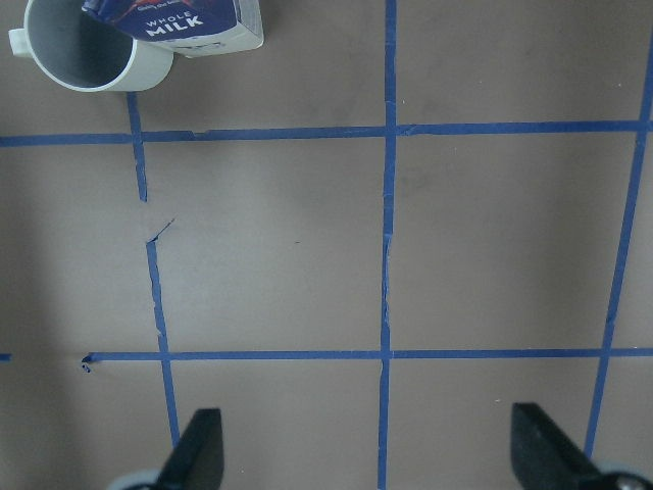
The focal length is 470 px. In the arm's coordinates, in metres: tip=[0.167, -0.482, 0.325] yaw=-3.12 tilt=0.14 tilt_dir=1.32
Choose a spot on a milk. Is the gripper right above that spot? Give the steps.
Milk: at (189, 25)
Spot straight below the gripper: (353, 228)
Gap right in the picture ≈ -0.105 m
Gap up in the picture ≈ 0.163 m
Picture right, in the arm's axes = (cos(yaw), sin(yaw)) = (cos(-3.12), sin(-3.12)) = (-1.000, -0.022)
Picture up, in the arm's axes = (-sin(yaw), cos(yaw)) = (0.022, -1.000)
Move = gap right · picture right + gap up · picture up = -0.105 · (-1.000, -0.022) + 0.163 · (0.022, -1.000) = (0.109, -0.161) m
Goal = tip + move = (0.167, -0.482) + (0.109, -0.161) = (0.276, -0.643) m
Distance to move = √(0.109² + (-0.161)²) = 0.194 m
Lined up (within 0.02 m)? 0.194 ≥ 0.02, so no
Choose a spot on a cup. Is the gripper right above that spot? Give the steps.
Cup: at (93, 46)
Spot straight below the gripper: (353, 228)
Gap right in the picture ≈ -0.232 m
Gap up in the picture ≈ 0.174 m
Picture right, in the arm's axes = (cos(yaw), sin(yaw)) = (cos(-3.12), sin(-3.12)) = (-1.000, -0.022)
Picture up, in the arm's axes = (-sin(yaw), cos(yaw)) = (0.022, -1.000)
Move = gap right · picture right + gap up · picture up = -0.232 · (-1.000, -0.022) + 0.174 · (0.022, -1.000) = (0.236, -0.169) m
Goal = tip + move = (0.167, -0.482) + (0.236, -0.169) = (0.403, -0.651) m
Distance to move = √(0.236² + (-0.169)²) = 0.290 m
Lined up (within 0.02 m)? 0.290 ≥ 0.02, so no
